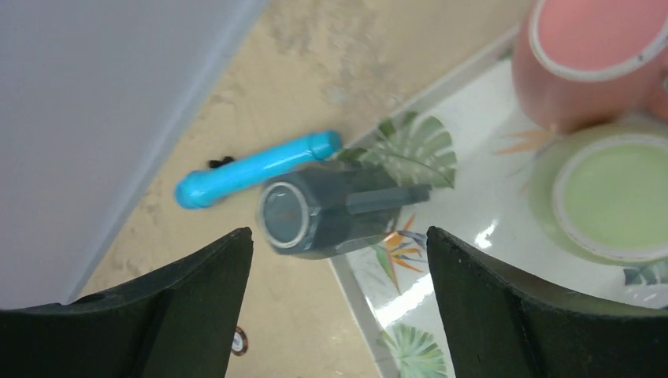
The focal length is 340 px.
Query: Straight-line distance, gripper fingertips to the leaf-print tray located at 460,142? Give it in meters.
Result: 0.181 meters
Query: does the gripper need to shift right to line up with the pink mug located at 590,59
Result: Yes
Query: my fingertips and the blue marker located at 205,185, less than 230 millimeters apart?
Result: No
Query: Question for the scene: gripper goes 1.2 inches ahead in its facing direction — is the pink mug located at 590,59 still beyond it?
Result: Yes
